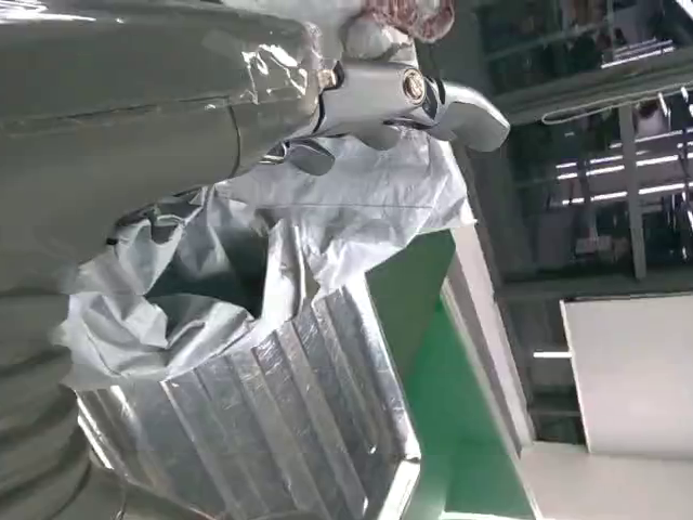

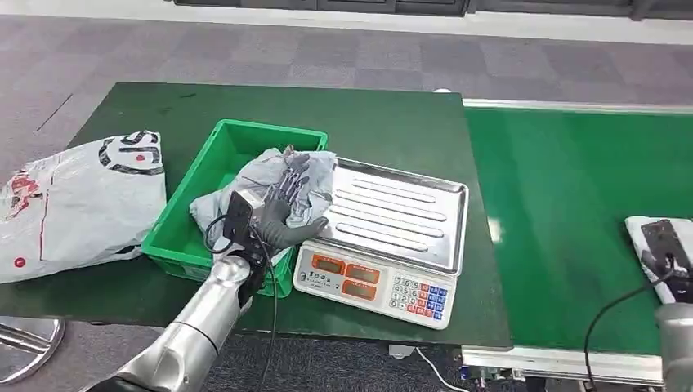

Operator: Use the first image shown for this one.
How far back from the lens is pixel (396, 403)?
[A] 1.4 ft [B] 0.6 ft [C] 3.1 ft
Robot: [A]
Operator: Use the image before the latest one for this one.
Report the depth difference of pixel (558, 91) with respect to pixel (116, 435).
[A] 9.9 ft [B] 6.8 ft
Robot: [B]
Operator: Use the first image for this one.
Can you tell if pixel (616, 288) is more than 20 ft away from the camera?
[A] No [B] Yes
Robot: [A]
